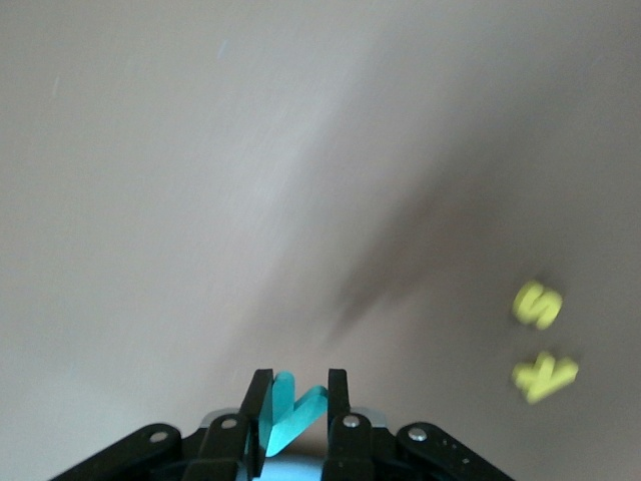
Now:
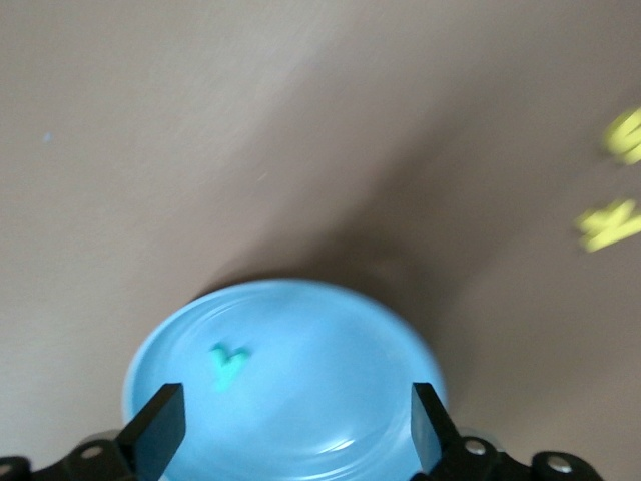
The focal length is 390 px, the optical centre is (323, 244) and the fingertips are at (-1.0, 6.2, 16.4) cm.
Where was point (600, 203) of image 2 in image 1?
[526, 359]
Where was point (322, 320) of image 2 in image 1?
out of view
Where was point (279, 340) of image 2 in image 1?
out of view
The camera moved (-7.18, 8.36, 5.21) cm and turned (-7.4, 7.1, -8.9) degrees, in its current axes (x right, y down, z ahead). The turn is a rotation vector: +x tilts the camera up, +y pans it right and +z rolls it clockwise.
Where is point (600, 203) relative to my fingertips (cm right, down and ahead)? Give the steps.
Match in image 1: (526, 359)
Lens distortion: small
Corrected for the turn = (526, 359) rotated by (7.4, -7.1, 8.9) degrees = (448, 325)
Parallax in x = 448 − 600 = -152 px
Pixels from centre = 448 − 323 = 125 px
Depth = (focal length × move right − pixels from centre × move ahead) ÷ parallax = (390 × (-7.18) − 125 × 5.21) ÷ (-152) = (-2800.2 − 651.25) ÷ (-152) = -3451.45 ÷ (-152) = 22.7 cm
Right of the camera ≈ 16.3 cm
Down from the camera ≈ -2.5 cm
From the fingertips = (right, down, depth) − fingertips = (16.3, -2.5, 22.7) − (-1.0, 6.2, 16.4) = (17.3, -8.7, 6.3) cm
Between the fingers? no
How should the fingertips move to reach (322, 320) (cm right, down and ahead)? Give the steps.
Match in image 1: out of view, so can't triangulate
Depth by eye ≈ 23.9 cm
Right of the camera = (x − centre x) × depth ÷ focal length = (322 − 323) × 23.9 ÷ 390 = -0.1 cm
Down from the camera = (y − centre y) × depth ÷ focal length = (320 − 244) × 23.9 ÷ 390 = 4.7 cm
From the fingertips = (right, down, depth) − fingertips = (-0.1, 4.7, 23.9) − (-1.0, 6.2, 16.4) = (0.9, -1.5, 7.5) cm
Between the fingers? no
